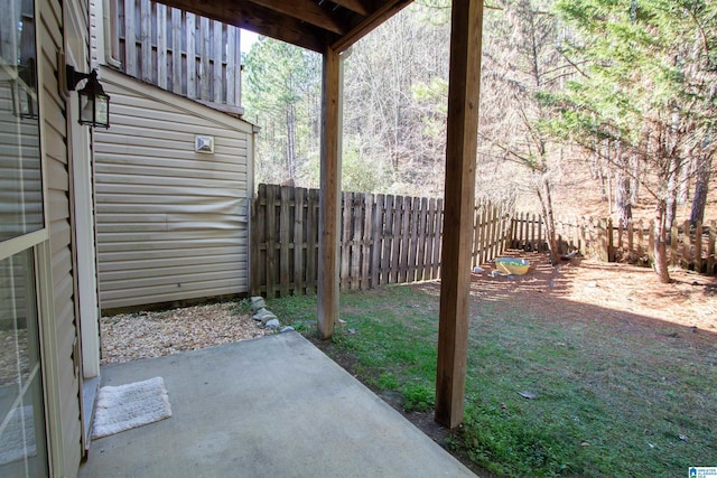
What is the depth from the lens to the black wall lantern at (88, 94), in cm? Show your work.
Edges: (73, 66), (93, 127)
Actual span across the view ≈ 35.2 cm
Span in pixels = sqrt((93 - 73)^2 + (127 - 66)^2) = 64 px
Focal length ≈ 340 px
Depth = focal length * actual span / span in pixels = 340 * 35.2 / 64 = 187.0 cm
